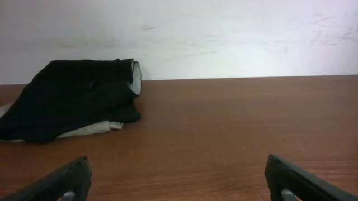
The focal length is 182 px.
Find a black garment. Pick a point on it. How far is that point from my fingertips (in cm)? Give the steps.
Where the fingertips would meet: at (177, 165), depth ≈ 9.5 cm
Black garment: at (78, 97), depth ≈ 37.2 cm
Forward = object depth - fingertip depth = 37.2 - 9.5 = 27.7 cm
Right of the fingertips ≈ -20.7 cm
Down from the fingertips ≈ -4.0 cm
Distance = √(forward² + right² + down²) = √(27.7² + (-20.7)² + (-4.0)²) = 34.8 cm
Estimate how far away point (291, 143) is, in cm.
36.0
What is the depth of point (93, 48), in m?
0.559
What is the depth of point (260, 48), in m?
0.599
